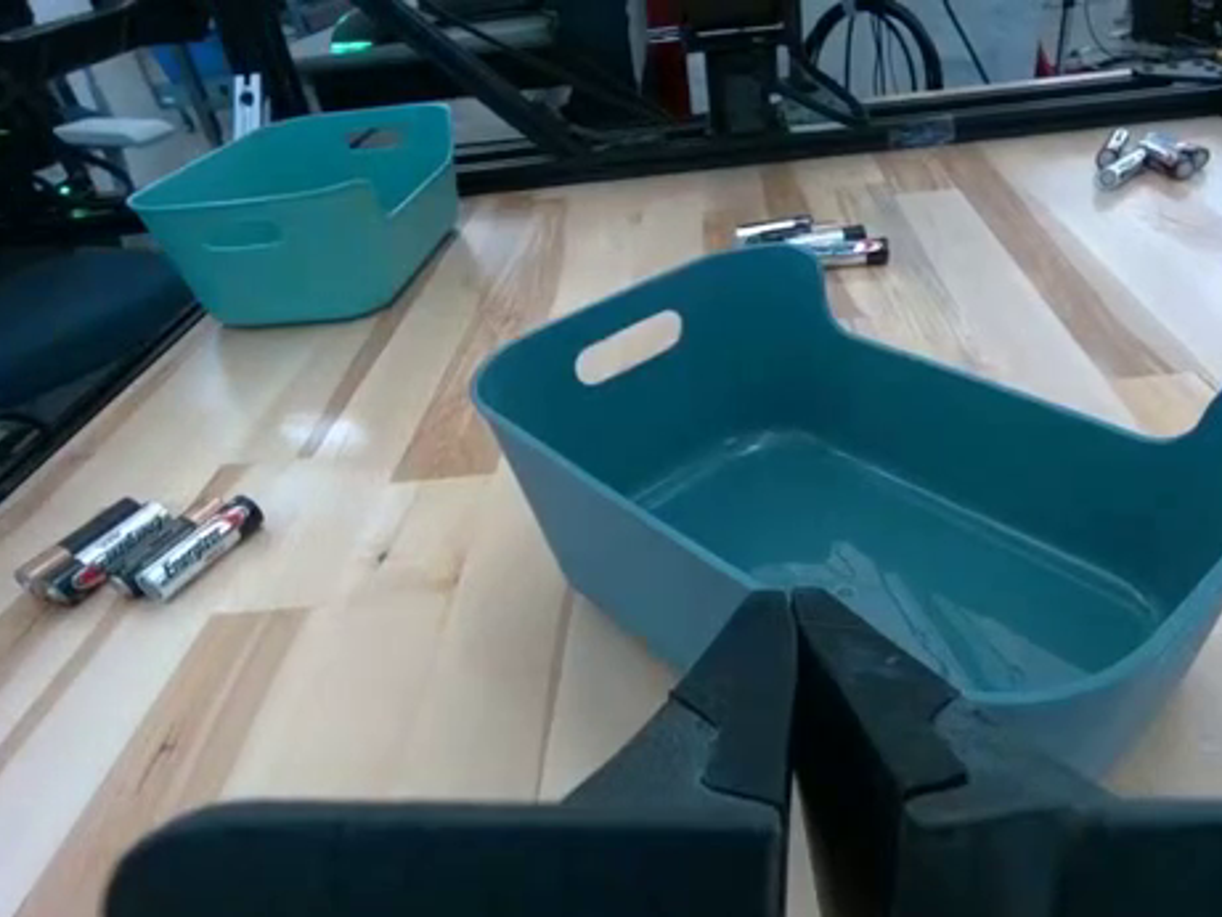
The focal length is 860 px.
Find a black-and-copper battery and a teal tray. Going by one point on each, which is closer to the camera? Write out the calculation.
Black-and-copper battery: at (197, 552), depth ≈ 32.4 cm
Teal tray: at (303, 221), depth ≈ 46.8 cm
Depths: 32.4 < 46.8
Answer: black-and-copper battery
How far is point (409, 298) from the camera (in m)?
0.53
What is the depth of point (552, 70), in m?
0.99
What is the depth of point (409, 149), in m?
0.63
